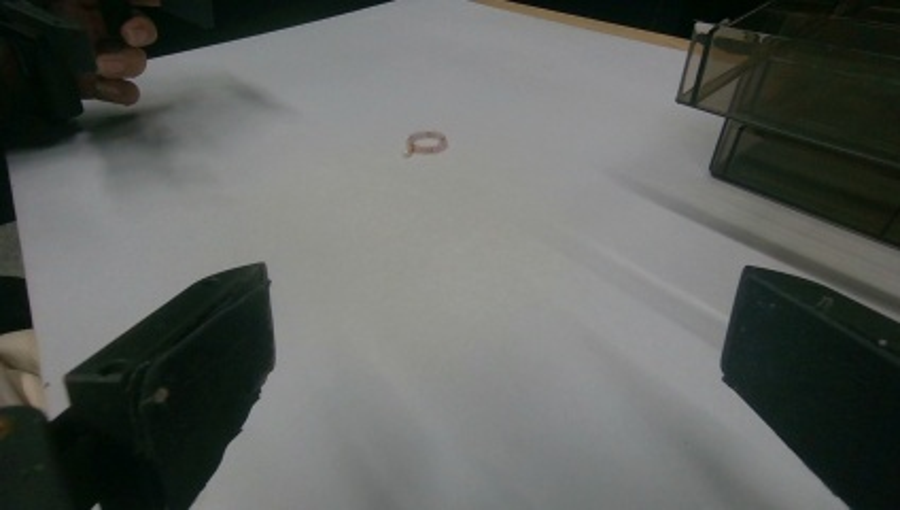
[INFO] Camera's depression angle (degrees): 41
